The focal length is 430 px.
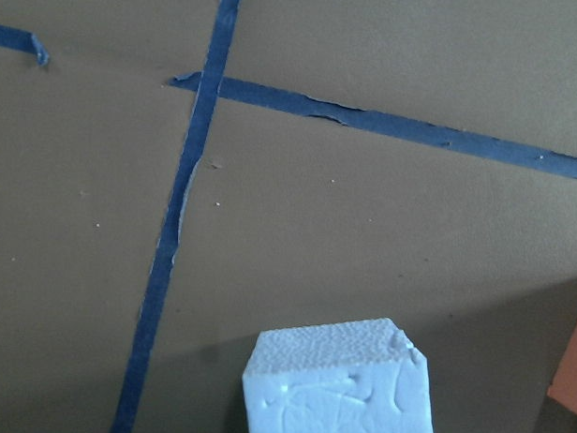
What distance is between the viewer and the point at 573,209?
0.631ft

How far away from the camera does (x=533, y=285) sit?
0.19m

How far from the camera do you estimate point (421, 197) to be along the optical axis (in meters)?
0.20

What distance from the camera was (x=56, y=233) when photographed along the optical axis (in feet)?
0.66

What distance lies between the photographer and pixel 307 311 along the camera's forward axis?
0.20 m

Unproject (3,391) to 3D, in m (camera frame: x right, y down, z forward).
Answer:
(-0.133, 0.081, 0.201)

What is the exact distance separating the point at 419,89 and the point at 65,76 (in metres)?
0.16

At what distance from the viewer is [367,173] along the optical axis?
196 millimetres

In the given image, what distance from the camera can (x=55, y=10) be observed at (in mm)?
204

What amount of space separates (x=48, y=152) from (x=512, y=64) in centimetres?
21.7

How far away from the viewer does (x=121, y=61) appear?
20.2 cm

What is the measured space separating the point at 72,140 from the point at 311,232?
0.392 feet

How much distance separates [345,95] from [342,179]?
0.04 m

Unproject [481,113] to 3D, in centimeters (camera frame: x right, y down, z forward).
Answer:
(8.7, -4.6, 19.5)

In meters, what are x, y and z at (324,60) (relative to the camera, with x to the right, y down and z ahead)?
(0.017, -0.072, 0.198)

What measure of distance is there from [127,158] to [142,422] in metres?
0.12

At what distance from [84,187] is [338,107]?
0.12m

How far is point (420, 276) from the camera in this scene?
195 mm
